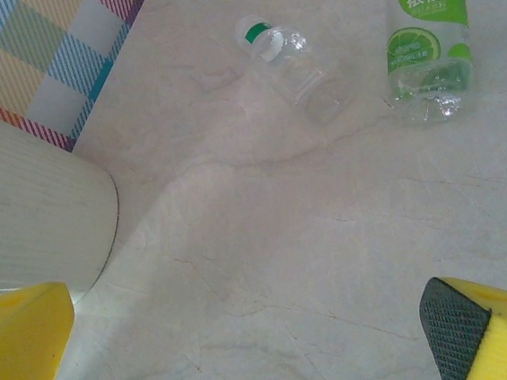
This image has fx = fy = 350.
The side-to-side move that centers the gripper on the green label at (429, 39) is 0.14 metres to the right.
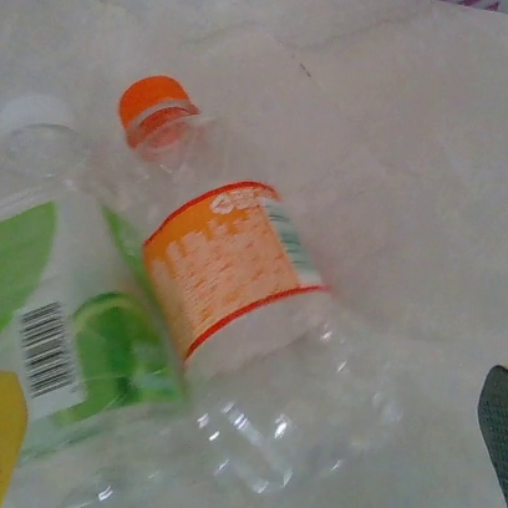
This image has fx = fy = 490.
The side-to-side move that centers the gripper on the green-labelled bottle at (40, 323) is 0.06 metres to the left.
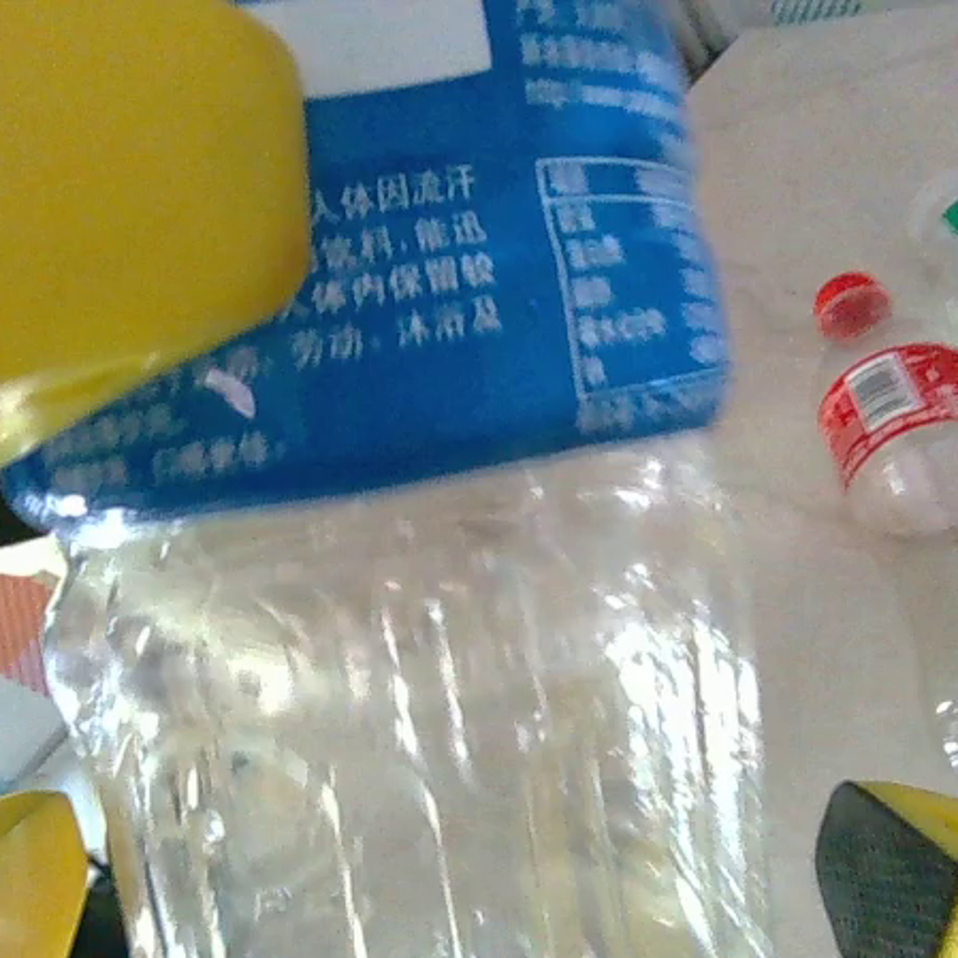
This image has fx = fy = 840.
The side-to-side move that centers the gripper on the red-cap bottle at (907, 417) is 0.17 metres to the right.
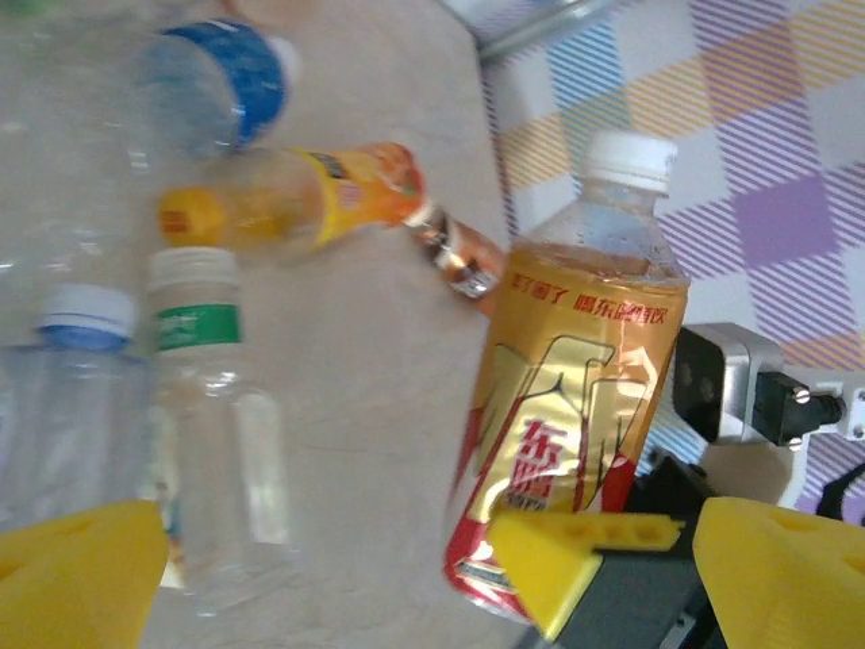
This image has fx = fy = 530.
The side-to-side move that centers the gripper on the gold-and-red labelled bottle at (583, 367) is 0.05 metres to the right.
